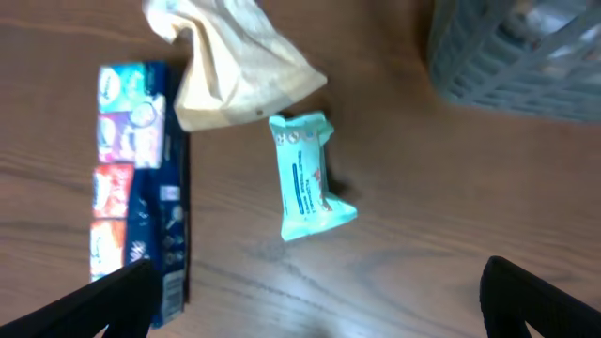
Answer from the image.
The camera's distance to the spot at 137,145 comes out to 30.2 cm.
Measured point to point, the teal snack pack at 308,178 and the tan bag at 235,66 are 14.1 cm apart.
The direct distance between the blue multipack at 136,188 and the spot at 71,210 works out to 14.5 cm.
The estimated depth of the blue multipack at 136,188 from the camera is 29.4 cm.
Between the spot at 137,145 and the spot at 284,221, the distance is 16.5 cm.
Measured from the camera, the tan bag at 235,66 is 31.6 cm away.
The teal snack pack at 308,178 lies at roughly 28.8 cm from the camera.
The spot at 284,221 appears at a camera distance of 30.9 cm.
